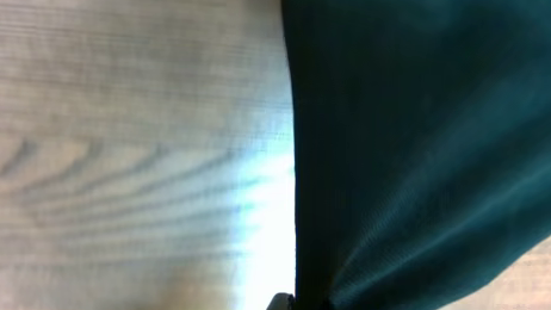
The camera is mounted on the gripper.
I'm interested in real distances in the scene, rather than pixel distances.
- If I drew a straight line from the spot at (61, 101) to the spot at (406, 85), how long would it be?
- About 154 millimetres
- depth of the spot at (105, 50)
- About 169 millimetres
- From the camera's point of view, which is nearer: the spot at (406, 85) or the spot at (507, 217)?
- The spot at (406, 85)
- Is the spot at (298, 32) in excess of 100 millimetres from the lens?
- Yes
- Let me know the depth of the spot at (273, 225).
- About 210 millimetres
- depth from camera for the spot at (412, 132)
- About 180 millimetres
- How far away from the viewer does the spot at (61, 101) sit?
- About 180 millimetres
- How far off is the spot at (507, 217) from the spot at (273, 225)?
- About 128 millimetres
